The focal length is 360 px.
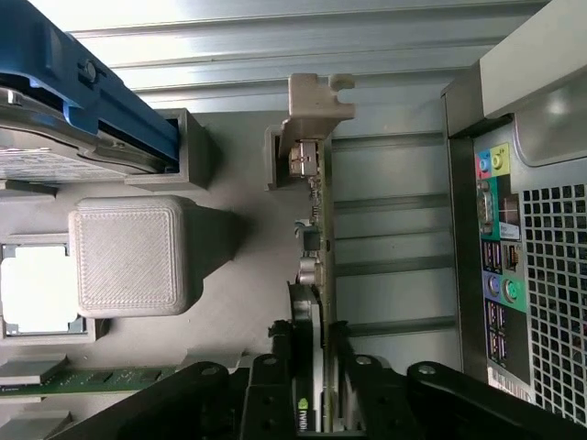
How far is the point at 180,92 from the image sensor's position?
0.229m

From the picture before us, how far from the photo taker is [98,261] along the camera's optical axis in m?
0.083

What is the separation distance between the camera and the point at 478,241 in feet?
0.699

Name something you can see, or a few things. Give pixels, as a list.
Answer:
- gpu (317,228)

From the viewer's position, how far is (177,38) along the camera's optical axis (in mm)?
227

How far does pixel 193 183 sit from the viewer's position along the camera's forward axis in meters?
0.193

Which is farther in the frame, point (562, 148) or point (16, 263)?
point (16, 263)

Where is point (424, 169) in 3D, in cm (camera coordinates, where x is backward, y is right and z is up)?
(-23.0, 8.4, 3.5)

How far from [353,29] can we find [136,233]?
0.678 ft

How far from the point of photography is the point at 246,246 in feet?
0.737

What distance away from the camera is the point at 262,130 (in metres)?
0.223

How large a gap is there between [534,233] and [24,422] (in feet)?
0.993

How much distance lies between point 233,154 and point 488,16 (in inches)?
7.29

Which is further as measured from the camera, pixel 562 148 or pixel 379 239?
pixel 379 239

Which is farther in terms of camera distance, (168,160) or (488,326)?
(488,326)

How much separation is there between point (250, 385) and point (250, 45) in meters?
0.207

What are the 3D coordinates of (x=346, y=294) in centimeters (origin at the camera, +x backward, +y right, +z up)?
(-23.1, 3.4, -4.5)

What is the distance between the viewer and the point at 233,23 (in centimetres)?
22.7
